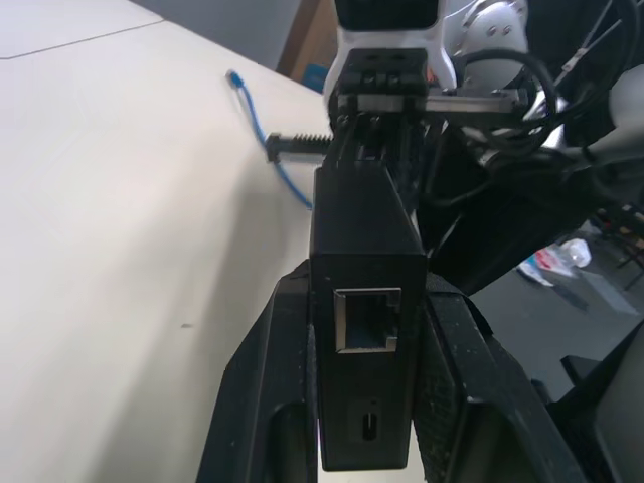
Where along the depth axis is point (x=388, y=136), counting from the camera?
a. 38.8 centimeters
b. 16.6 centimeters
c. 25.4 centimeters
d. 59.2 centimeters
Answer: b
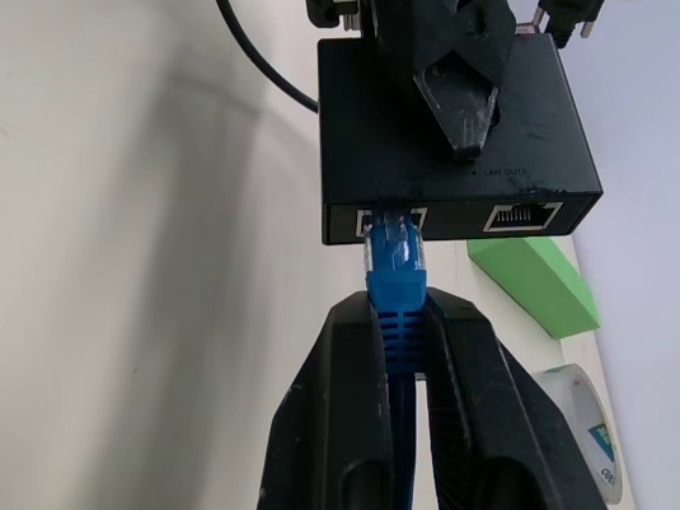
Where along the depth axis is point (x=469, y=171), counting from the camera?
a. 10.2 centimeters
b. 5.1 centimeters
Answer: a
